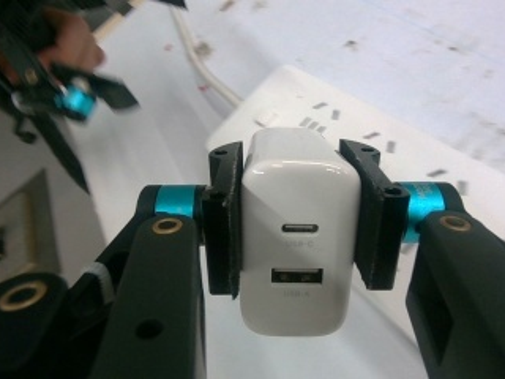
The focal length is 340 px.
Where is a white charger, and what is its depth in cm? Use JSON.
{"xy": [302, 183], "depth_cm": 8.9}
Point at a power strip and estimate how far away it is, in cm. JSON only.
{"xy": [294, 101], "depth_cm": 23.1}
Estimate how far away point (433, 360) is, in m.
0.070
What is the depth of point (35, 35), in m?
0.199
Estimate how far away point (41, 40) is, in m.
0.205
